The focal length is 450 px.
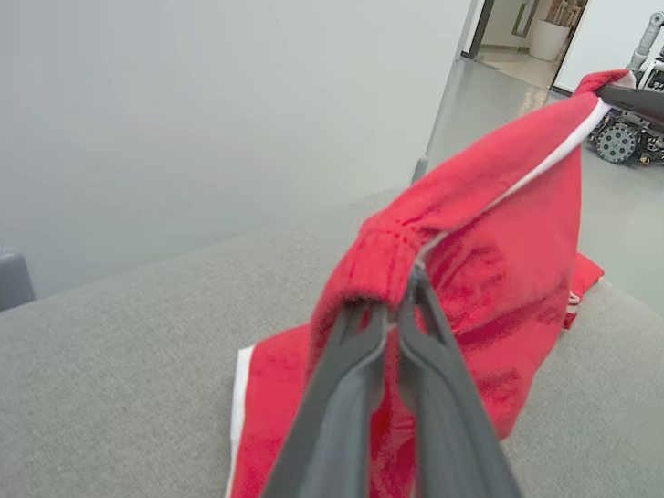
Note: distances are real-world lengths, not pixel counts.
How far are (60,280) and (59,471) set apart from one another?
1.647 feet

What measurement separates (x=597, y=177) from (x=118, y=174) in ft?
7.533

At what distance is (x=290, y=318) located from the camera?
0.417m

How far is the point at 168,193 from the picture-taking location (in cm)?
75.9

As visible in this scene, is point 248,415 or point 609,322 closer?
point 248,415

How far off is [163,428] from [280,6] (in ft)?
2.115

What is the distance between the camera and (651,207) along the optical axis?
1.979m

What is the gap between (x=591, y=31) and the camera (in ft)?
11.586

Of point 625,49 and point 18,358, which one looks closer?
point 18,358

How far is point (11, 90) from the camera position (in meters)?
0.544

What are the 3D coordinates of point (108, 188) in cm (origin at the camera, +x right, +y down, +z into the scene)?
(-32.6, -8.9, 68.5)

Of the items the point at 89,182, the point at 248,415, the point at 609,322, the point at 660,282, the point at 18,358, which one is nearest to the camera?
the point at 248,415

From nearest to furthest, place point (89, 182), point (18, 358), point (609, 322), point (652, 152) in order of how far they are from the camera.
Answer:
point (18, 358) → point (609, 322) → point (89, 182) → point (652, 152)

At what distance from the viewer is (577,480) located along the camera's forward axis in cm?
33.5

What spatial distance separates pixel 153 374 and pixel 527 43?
17.861ft

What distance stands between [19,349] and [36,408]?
67 millimetres

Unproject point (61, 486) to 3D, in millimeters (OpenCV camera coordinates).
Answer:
(-158, 140, 271)

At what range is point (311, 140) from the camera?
0.913 meters

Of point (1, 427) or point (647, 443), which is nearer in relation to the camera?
point (1, 427)

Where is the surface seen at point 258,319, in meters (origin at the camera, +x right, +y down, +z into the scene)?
(-0.064, 0.063, 0.409)

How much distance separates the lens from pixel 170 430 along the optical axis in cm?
30.9

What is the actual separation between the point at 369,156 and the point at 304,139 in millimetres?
229

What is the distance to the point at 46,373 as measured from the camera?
0.338 meters
